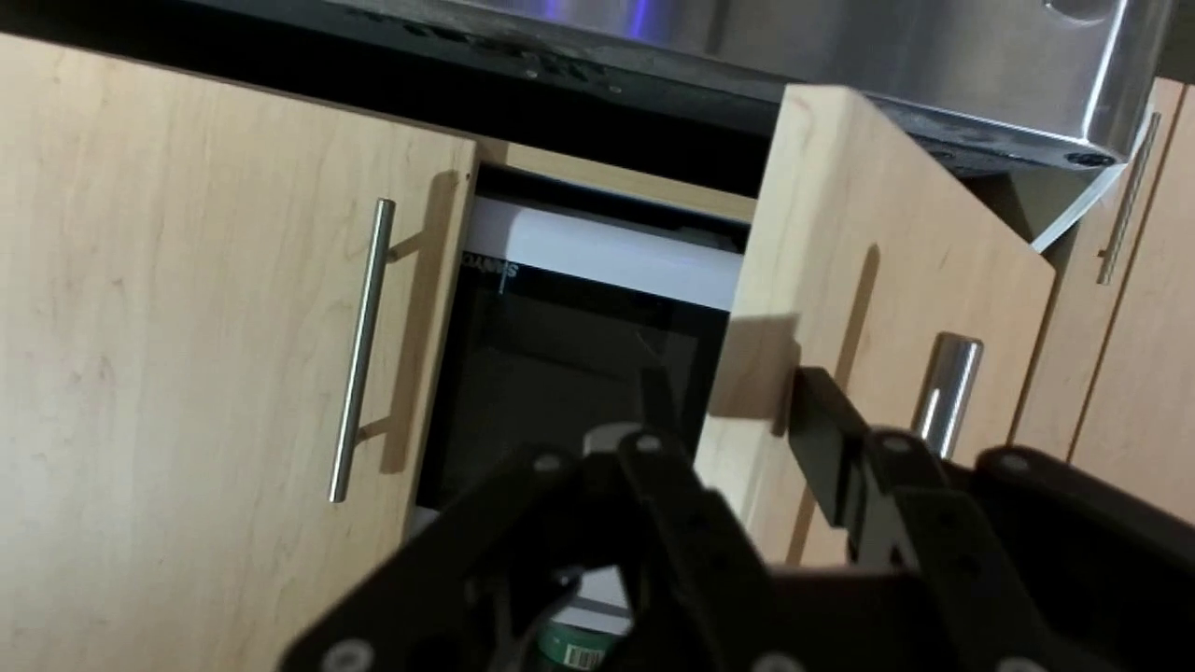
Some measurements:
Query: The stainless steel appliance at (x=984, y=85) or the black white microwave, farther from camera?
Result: black white microwave
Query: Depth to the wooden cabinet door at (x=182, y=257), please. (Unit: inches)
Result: 18.1
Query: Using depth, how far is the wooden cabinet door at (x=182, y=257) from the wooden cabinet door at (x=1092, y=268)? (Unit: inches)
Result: 24.7
